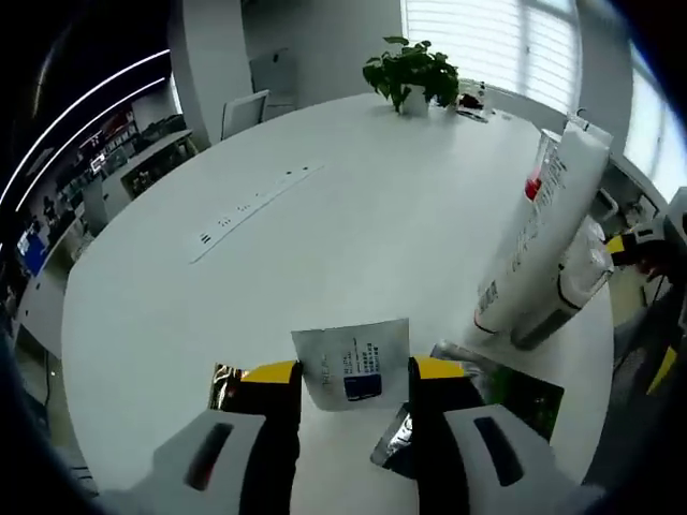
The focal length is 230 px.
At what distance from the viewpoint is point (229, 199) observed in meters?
0.375

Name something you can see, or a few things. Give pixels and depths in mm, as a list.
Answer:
- small white packet (352, 366): 116 mm

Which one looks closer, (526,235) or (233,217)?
(526,235)

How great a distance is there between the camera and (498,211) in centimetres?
29.6

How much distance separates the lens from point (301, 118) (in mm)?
781

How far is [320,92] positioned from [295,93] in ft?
1.305

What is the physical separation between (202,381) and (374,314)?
0.602ft

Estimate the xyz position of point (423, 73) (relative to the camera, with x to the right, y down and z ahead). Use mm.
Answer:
(252, -615, 546)

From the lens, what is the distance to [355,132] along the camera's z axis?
0.571 metres

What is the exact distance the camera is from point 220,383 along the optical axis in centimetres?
16.0

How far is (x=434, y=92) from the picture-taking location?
59.4 cm

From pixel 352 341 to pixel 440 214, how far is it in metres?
0.246

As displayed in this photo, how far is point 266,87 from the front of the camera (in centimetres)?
245.9

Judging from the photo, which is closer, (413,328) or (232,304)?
(413,328)

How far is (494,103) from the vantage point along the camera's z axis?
1406 mm

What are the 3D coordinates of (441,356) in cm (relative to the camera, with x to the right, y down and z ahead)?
(7.9, 8.5, 16.8)

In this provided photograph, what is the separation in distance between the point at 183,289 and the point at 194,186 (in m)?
0.350

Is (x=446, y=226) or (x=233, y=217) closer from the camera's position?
(x=446, y=226)
